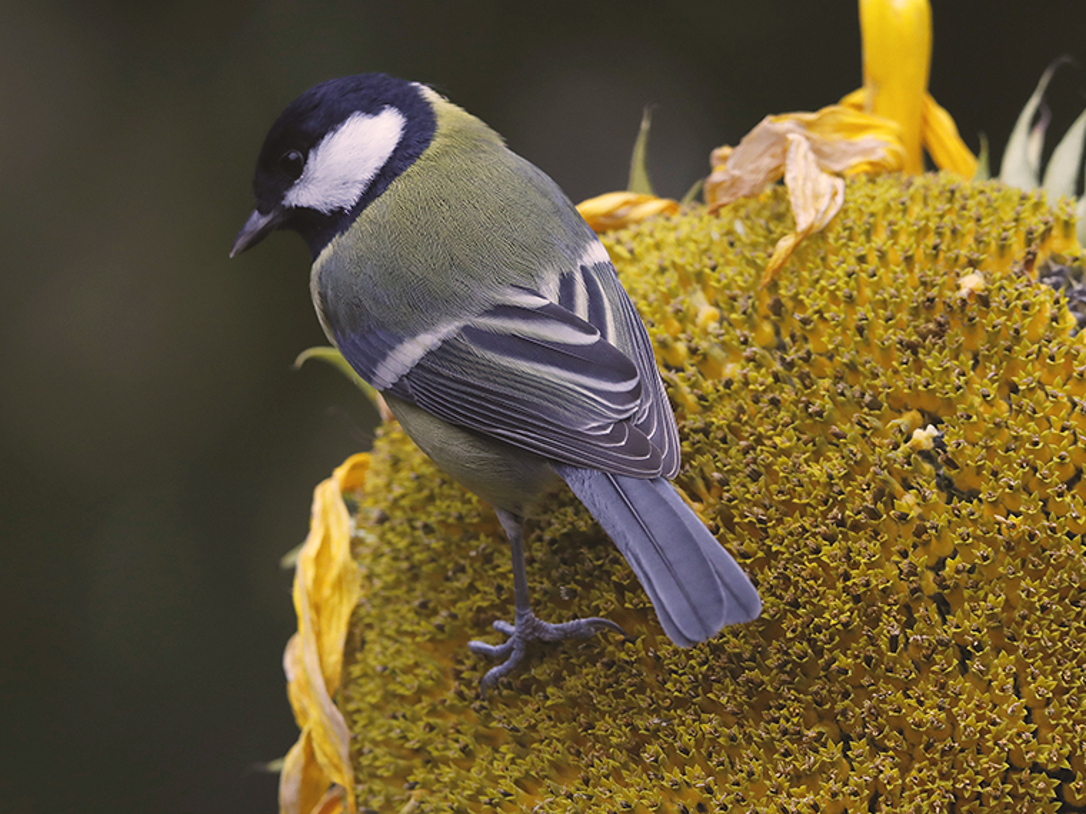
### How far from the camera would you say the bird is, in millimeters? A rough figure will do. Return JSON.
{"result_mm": 289}

